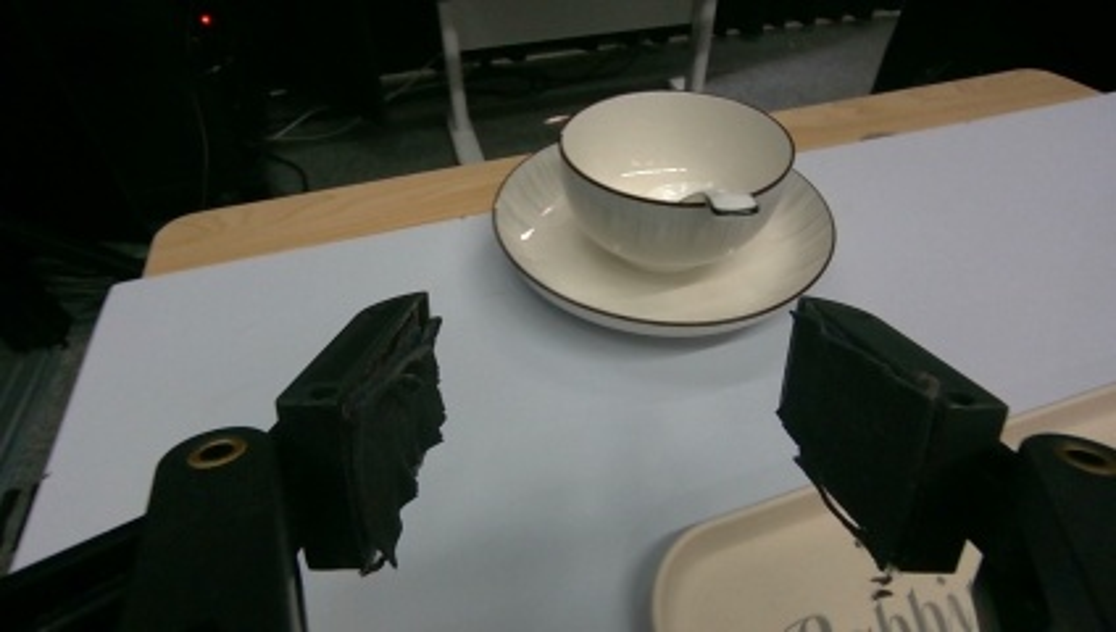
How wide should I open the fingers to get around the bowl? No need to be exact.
Close to 109 mm.
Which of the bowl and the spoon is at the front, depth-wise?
The spoon is closer.
